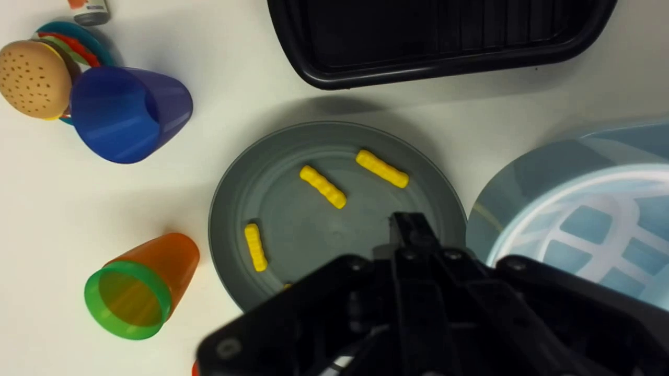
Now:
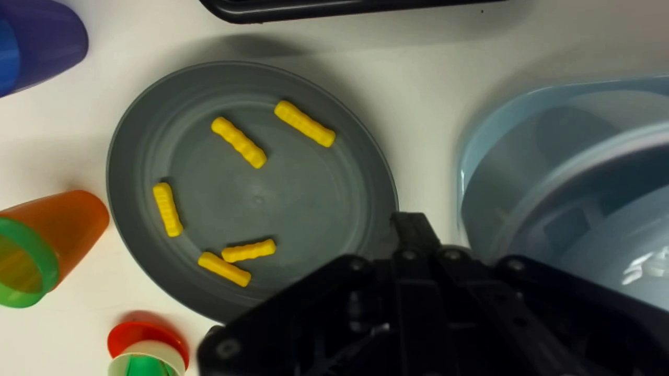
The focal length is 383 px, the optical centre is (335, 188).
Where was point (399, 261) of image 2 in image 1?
on the gripper
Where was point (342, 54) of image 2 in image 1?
[415, 109]
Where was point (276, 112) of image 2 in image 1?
[357, 160]
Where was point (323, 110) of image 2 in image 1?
[399, 157]
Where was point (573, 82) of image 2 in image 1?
[622, 125]
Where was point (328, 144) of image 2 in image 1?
[403, 185]
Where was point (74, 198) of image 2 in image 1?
[172, 240]
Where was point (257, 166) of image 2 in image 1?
[339, 206]
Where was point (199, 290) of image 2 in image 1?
hidden
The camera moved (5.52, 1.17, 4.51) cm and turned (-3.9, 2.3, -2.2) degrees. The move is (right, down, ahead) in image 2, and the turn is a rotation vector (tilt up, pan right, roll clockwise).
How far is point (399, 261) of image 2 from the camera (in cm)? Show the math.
Match in image 1: it moves with the camera, so can't triangulate
Depth ≈ 12.4 cm
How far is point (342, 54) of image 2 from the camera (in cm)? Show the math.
Match in image 1: (415, 109)
Lens distortion: small
Without the rotation = (415, 109) rotated by (3.9, -2.3, 2.2) degrees = (404, 85)
Shift in x = 404 − 342 = 62 px
Pixels from centre = 404 − 335 = 69 px
Depth = (focal length × move right − pixels from centre × move ahead) / shift = (383 × 5.52 − 69 × 4.51) / 62 = (2114.16 − 311.19) / 62 = 1802.97 / 62 = 29.1 cm
